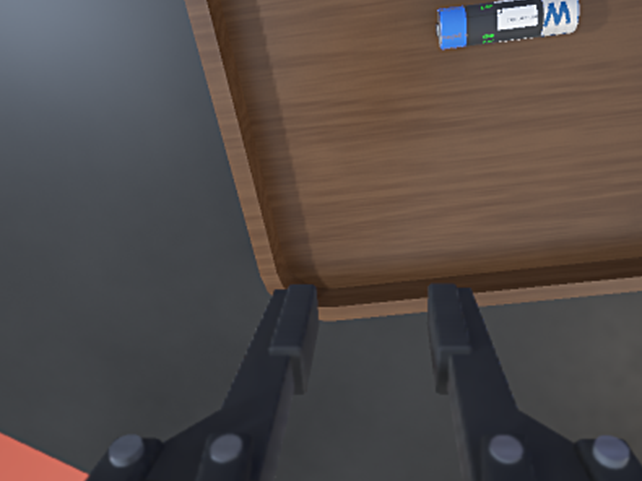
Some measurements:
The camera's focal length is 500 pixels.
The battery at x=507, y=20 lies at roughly 0.178 m from the camera.
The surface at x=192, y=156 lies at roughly 0.236 m from the camera.
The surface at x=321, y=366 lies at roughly 0.285 m from the camera.
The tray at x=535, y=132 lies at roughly 0.208 m from the camera.
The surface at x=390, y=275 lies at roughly 0.249 m from the camera.
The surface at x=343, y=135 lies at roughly 0.219 m from the camera.
